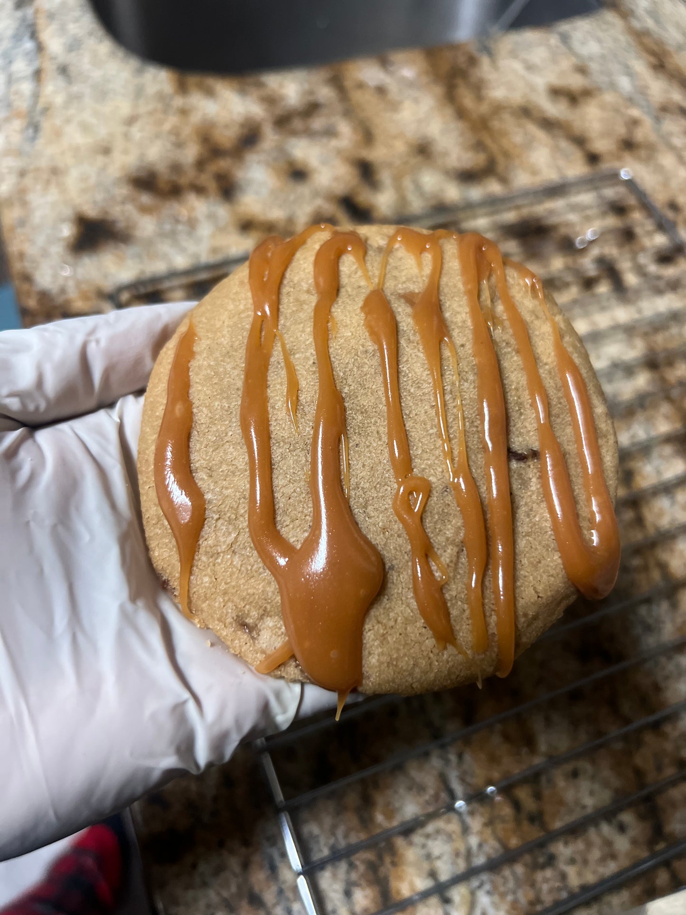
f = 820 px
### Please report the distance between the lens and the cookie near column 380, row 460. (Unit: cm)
I'd estimate 17cm.

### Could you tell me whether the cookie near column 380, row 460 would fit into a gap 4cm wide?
No.

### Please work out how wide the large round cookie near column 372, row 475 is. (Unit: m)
About 0.10m, judging by the image.

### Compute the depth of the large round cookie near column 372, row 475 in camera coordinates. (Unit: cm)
Its depth is about 17cm.

